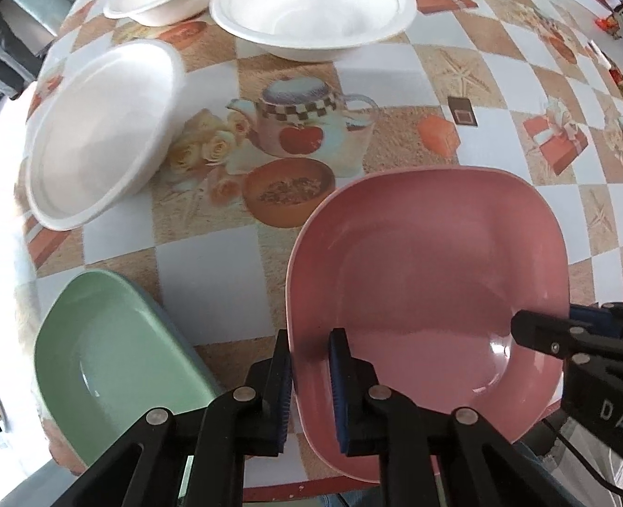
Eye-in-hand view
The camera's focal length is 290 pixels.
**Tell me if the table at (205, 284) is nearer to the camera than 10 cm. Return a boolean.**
false

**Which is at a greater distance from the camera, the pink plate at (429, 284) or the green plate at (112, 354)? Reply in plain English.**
Measured from the camera, the farther of the pink plate at (429, 284) and the green plate at (112, 354) is the green plate.

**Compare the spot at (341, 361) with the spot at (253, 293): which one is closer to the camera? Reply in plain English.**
Between the spot at (341, 361) and the spot at (253, 293), the one that comes first in depth is the spot at (341, 361).

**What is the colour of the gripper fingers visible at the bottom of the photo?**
Black

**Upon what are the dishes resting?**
A checked, patterned tablecloth

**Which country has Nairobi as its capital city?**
Kenya

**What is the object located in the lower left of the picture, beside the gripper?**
It is a light green dish with rounded corners.

